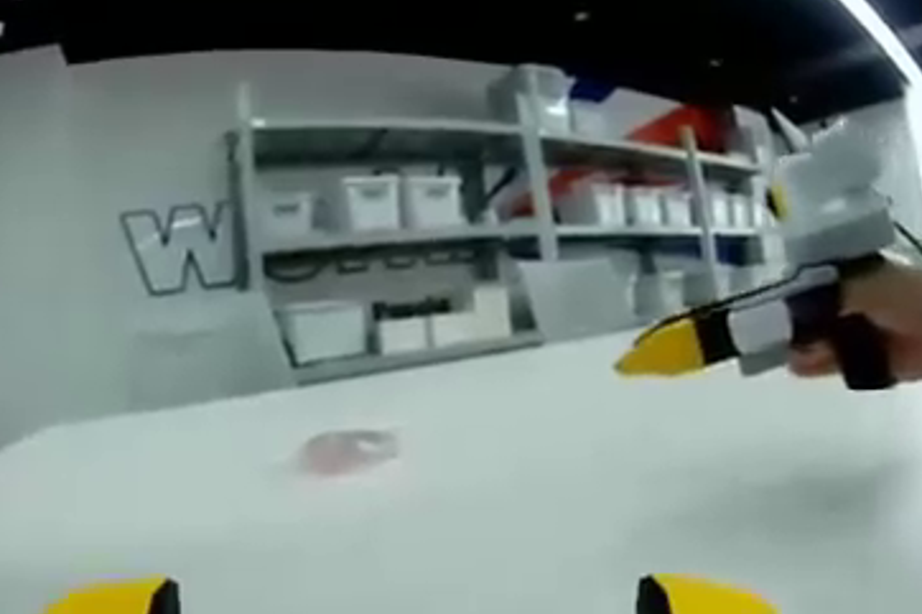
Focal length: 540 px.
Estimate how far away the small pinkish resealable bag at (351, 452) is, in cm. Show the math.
Real span ≈ 9.3 cm
Edge pixels: (301, 452), (398, 452)
Span in pixels = 398 − 301 = 97 px
Depth = focal length × real span / span in pixels = 540 × 9.3 / 97 = 51.8 cm
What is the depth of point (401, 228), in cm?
251.9
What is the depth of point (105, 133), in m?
2.451
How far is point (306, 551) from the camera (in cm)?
30.2
